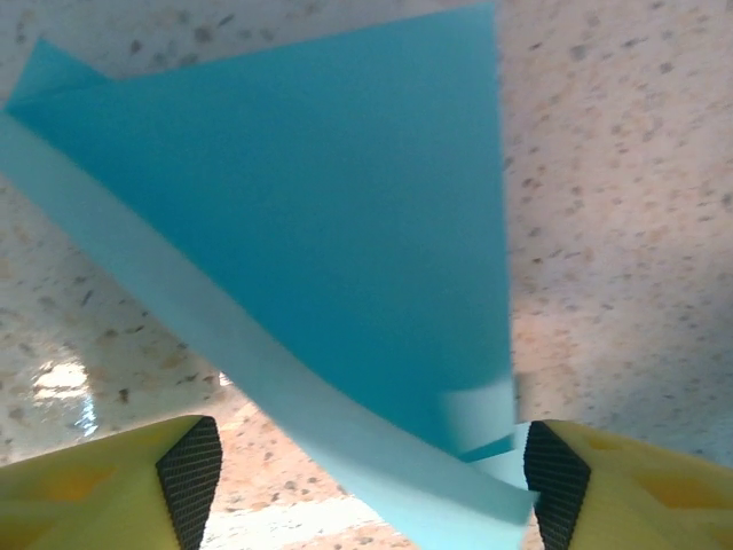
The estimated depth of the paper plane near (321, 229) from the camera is 0.094 m.
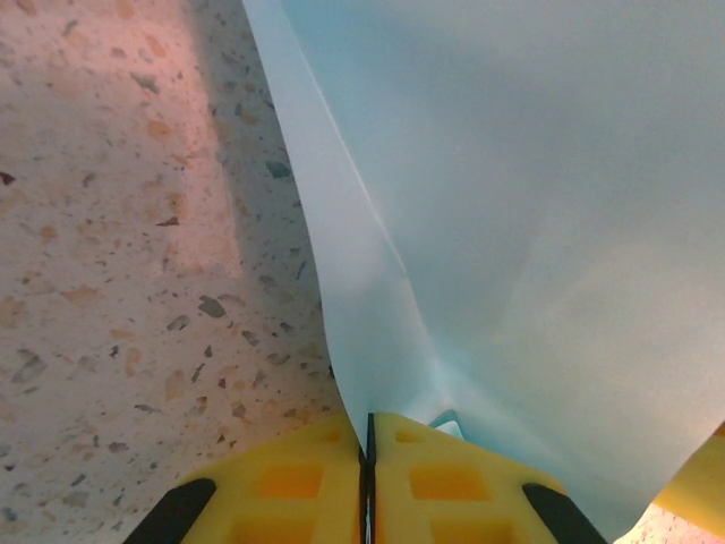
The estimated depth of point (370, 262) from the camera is 0.090 m.
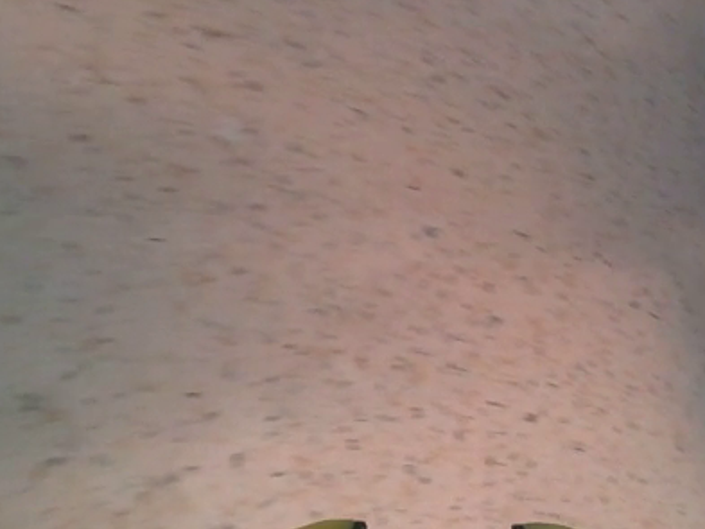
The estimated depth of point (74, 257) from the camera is 0.191 m.
